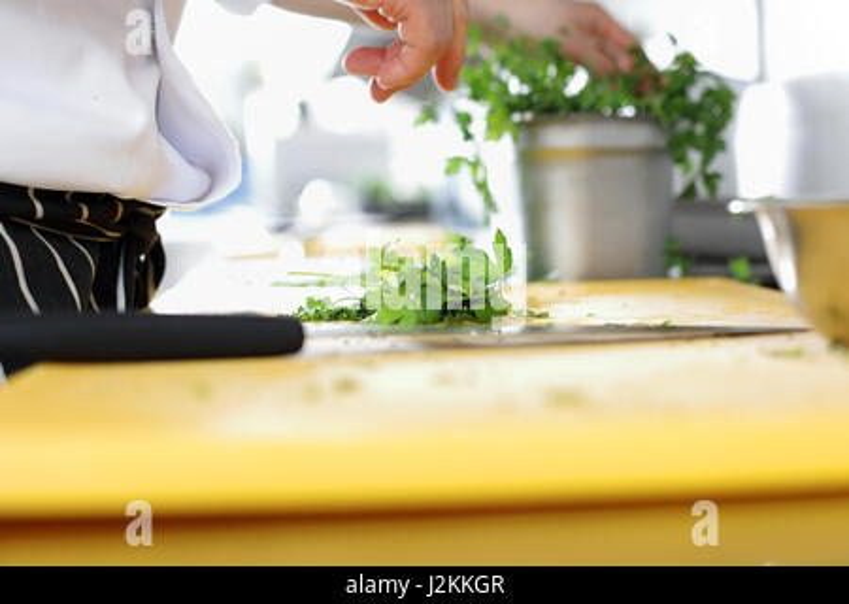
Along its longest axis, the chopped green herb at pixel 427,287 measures 0.114m.
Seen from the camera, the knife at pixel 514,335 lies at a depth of 0.657m.
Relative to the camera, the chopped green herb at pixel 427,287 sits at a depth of 0.712m.
